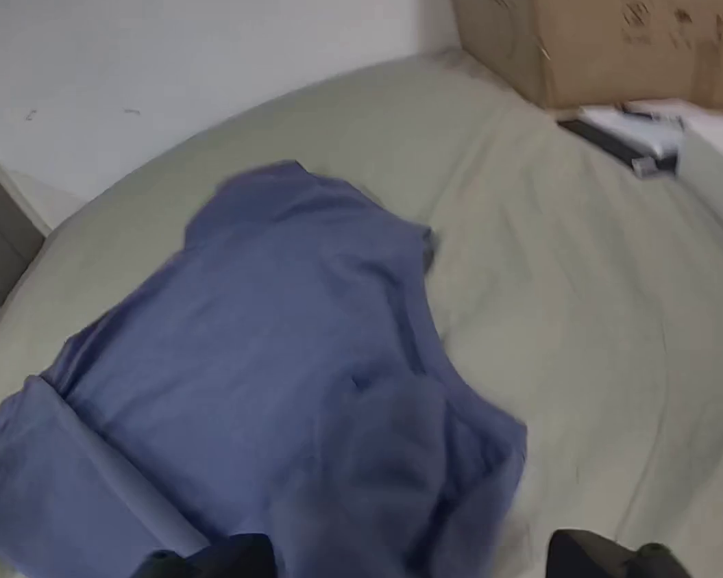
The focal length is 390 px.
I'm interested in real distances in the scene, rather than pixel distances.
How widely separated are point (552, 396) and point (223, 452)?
209 millimetres

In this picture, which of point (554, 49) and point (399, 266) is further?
point (554, 49)

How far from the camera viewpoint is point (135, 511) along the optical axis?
0.691ft

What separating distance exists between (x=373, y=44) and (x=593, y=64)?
2.203 ft

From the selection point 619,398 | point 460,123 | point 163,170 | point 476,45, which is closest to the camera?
point 619,398

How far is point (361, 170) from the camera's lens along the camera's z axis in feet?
1.473

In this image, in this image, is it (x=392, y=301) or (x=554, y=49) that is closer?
(x=392, y=301)

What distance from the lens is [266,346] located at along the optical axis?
285 millimetres

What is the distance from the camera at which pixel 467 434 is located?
192 mm

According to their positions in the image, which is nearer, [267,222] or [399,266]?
[399,266]

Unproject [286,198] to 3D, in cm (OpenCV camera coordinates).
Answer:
(-8.3, -10.2, 42.8)

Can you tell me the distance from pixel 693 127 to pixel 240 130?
797mm

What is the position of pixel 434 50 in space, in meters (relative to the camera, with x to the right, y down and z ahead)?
(0.167, -0.633, 0.905)

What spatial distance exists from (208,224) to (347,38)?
763mm

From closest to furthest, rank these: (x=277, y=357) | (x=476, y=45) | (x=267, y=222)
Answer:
(x=277, y=357) < (x=267, y=222) < (x=476, y=45)

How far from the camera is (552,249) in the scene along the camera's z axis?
0.901 ft

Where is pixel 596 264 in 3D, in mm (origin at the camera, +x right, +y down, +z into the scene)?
(169, -25, 252)

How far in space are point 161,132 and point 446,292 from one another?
1.138 metres

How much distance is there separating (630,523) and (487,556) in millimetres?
75

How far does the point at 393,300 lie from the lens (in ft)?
0.920

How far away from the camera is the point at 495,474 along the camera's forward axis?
0.167 meters

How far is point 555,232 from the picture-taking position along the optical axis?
0.940ft

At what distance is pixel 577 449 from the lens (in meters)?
0.169
